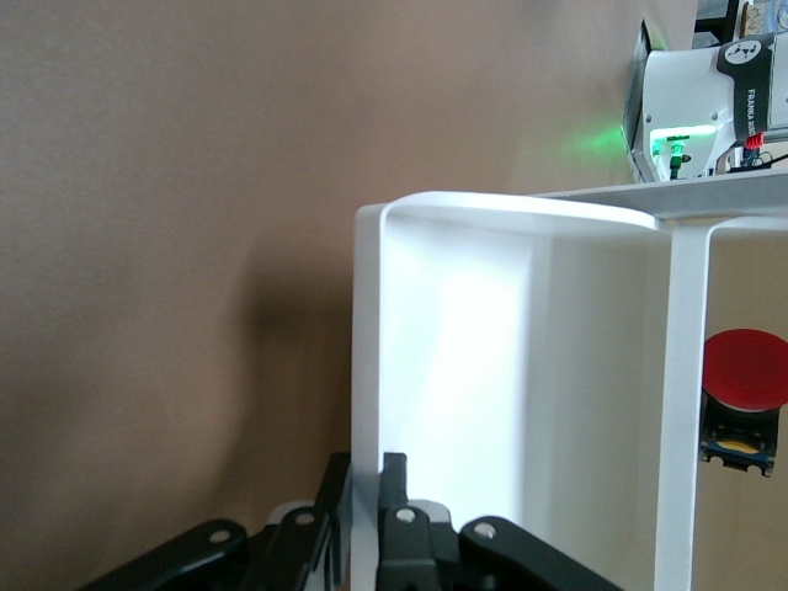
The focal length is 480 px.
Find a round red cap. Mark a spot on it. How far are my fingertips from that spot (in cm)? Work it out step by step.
Where the fingertips would meet: pixel (367, 481), depth ≈ 16.4 cm
Round red cap: pixel (745, 360), depth ≈ 19.4 cm
Ahead = object depth - fingertip depth = 19.4 - 16.4 = 3.0 cm
Right of the fingertips ≈ 15.3 cm
Down from the fingertips ≈ -3.8 cm
Straight-line distance = √(ahead² + right² + down²) = √(3.0² + 15.3² + (-3.8)²) = 16.0 cm
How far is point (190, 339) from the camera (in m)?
0.19
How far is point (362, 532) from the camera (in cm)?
14.6
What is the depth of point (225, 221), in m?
0.20
